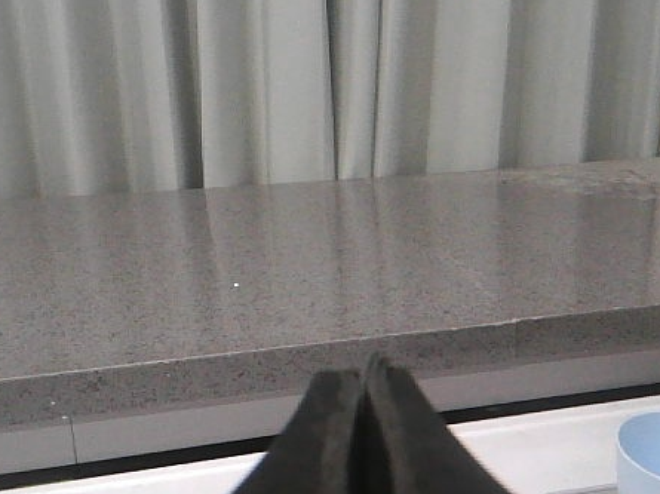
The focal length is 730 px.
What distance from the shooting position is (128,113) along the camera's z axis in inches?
44.61

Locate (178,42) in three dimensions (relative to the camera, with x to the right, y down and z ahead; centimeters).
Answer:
(-22.7, -30.8, 110.9)

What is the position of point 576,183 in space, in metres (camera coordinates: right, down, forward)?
(0.379, -0.098, 1.108)

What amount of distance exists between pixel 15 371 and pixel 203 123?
2.095 feet

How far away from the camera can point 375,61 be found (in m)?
1.16

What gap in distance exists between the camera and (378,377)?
0.12 metres

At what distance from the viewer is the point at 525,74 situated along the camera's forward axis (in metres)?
1.23

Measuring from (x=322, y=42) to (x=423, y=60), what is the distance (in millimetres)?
183

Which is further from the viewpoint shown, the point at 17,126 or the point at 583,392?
the point at 17,126

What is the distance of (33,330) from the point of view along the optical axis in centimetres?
64.7

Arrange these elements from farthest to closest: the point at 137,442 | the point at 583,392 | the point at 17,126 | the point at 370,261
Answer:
the point at 17,126 > the point at 370,261 > the point at 583,392 > the point at 137,442

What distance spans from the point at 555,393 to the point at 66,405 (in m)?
0.42

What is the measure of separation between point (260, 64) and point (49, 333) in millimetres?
615

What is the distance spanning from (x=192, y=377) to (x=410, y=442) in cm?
51.4

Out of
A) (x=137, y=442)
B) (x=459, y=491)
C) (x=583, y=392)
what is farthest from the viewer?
(x=583, y=392)

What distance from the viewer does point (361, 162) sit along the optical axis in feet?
3.94

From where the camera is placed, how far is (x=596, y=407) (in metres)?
0.66

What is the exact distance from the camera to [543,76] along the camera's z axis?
1.24 metres

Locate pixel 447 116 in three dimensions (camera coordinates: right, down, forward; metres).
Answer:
(0.200, -0.223, 1.237)

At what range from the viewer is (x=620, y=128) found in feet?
4.24

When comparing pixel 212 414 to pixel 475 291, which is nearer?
pixel 212 414

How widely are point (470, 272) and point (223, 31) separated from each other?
586 mm

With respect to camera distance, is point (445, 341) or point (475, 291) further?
point (475, 291)
